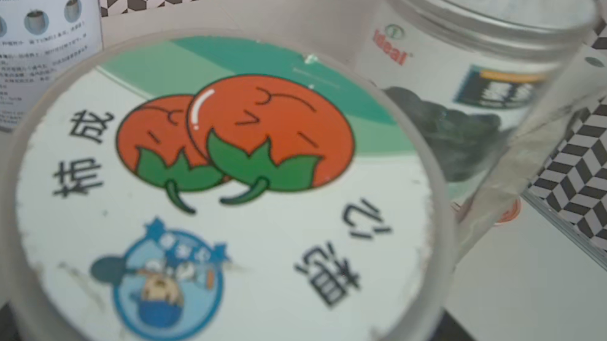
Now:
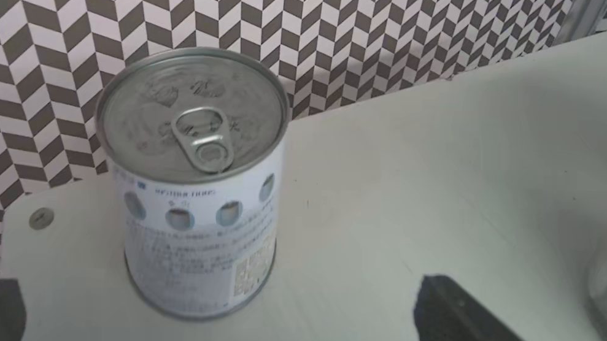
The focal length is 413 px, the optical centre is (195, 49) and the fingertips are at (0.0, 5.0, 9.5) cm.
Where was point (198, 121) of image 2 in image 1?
out of view
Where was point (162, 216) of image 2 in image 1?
out of view
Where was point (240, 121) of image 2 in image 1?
out of view
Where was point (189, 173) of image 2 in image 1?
out of view
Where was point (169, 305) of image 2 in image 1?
[3, 121]
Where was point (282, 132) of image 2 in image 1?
out of view
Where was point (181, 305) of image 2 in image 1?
[12, 117]
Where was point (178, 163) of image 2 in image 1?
out of view
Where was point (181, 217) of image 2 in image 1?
out of view
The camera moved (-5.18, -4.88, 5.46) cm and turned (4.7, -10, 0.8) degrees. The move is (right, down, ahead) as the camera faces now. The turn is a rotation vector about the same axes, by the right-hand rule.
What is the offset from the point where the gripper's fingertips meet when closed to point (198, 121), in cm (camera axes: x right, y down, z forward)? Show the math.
Same point in image 1: out of view, so can't triangulate
Estimated depth ≈ 15.5 cm
Right of the camera ≈ 0.1 cm
Down from the camera ≈ 2.5 cm
From the fingertips = (right, down, depth) − fingertips = (0.1, 2.5, 15.5) − (0.0, 5.0, 9.5) = (0.1, -2.5, 6.0) cm
If I closed now, would that point be between the fingertips? no
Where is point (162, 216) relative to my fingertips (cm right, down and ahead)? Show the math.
Same point in image 1: out of view, so can't triangulate
Estimated depth ≈ 14.2 cm
Right of the camera ≈ -1.2 cm
Down from the camera ≈ 5.4 cm
From the fingertips = (right, down, depth) − fingertips = (-1.2, 5.4, 14.2) − (0.0, 5.0, 9.5) = (-1.2, 0.4, 4.7) cm
If I closed now, would that point be between the fingertips? no
